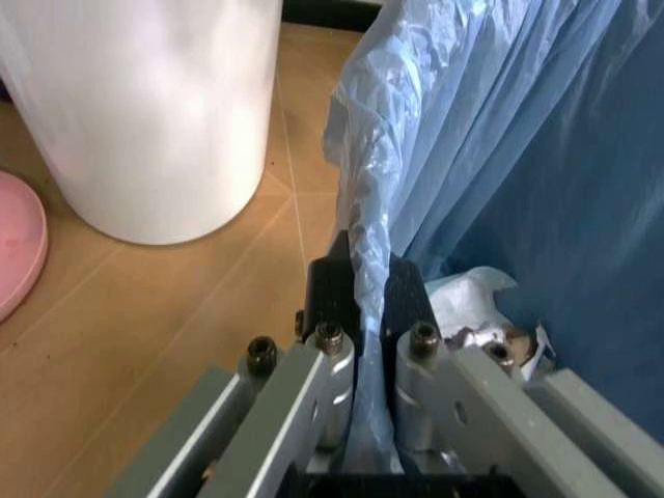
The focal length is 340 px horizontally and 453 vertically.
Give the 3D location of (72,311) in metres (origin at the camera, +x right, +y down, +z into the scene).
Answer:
(-0.345, 0.061, 0.442)

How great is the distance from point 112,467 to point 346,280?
417 mm

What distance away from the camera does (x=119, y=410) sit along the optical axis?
410 mm

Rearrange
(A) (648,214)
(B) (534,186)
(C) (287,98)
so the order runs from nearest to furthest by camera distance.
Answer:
(A) (648,214), (B) (534,186), (C) (287,98)

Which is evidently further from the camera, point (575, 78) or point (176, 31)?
point (176, 31)

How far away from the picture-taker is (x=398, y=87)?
120mm

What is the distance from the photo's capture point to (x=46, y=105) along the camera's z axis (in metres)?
0.36

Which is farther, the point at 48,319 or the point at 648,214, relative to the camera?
the point at 48,319

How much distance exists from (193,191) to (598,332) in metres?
0.45

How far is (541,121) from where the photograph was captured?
0.583 ft

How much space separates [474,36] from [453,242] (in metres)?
0.11

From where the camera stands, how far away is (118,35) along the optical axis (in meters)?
0.30

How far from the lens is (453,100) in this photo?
6.43 inches

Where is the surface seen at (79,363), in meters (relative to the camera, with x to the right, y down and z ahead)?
(-0.318, 0.107, 0.419)

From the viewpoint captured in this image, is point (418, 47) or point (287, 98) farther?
point (287, 98)

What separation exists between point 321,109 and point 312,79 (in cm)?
7.4

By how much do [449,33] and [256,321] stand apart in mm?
423

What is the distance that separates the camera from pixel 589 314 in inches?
7.79

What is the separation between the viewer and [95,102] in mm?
346

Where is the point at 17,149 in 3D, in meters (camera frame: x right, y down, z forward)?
(-0.487, -0.117, 0.514)

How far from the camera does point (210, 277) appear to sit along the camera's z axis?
510 mm

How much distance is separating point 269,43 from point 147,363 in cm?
35.6

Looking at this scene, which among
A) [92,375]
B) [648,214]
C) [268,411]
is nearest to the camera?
[268,411]
